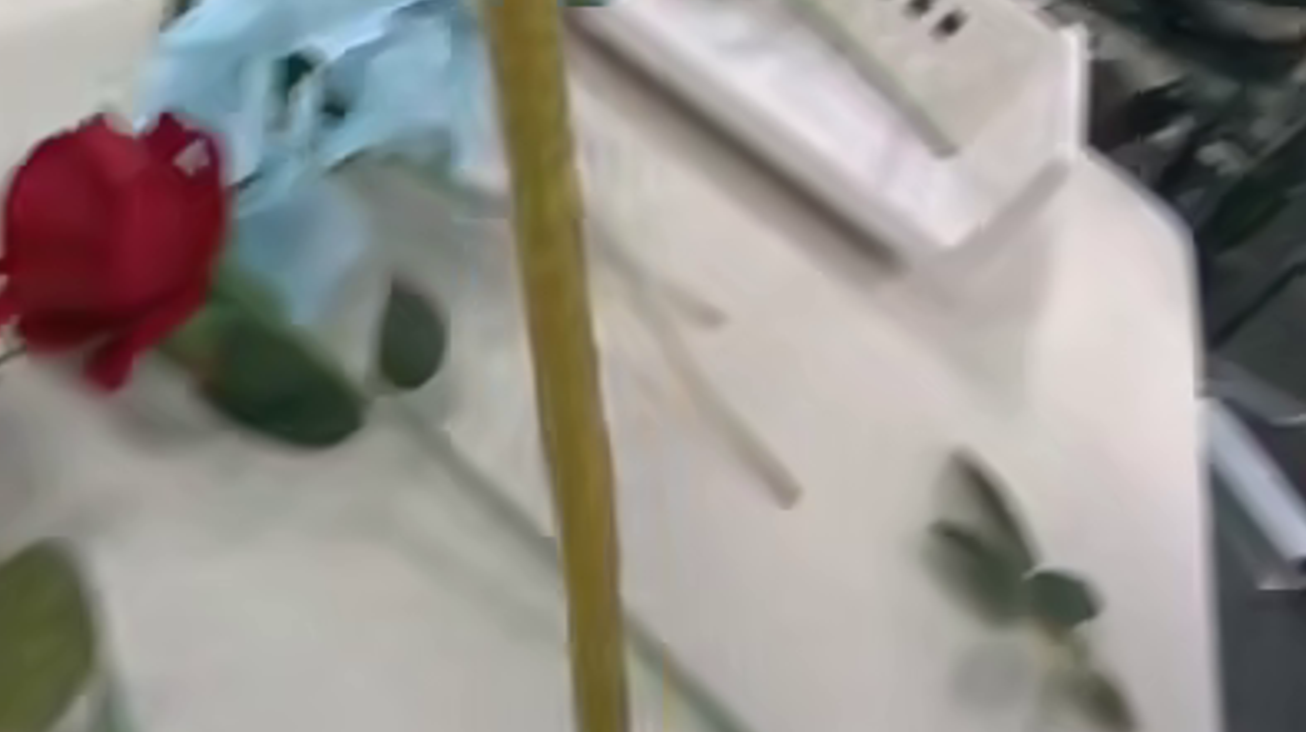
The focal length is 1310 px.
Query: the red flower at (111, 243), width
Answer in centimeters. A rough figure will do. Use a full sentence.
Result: The physical width of the red flower at (111, 243) comes out to 6 centimeters.
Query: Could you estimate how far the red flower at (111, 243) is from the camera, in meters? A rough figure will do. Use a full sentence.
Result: Measured from the camera, the red flower at (111, 243) is 0.38 meters away.
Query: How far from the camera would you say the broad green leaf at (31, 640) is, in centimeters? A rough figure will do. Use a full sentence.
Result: The camera sees the broad green leaf at (31, 640) at a depth of 30 centimeters.
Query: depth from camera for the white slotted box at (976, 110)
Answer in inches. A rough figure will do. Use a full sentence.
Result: Seen from the camera, the white slotted box at (976, 110) lies at a depth of 37 inches.
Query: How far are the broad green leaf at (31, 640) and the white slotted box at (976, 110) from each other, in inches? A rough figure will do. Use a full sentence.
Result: In the real scene, the broad green leaf at (31, 640) and the white slotted box at (976, 110) are separated by 31 inches, point to point.
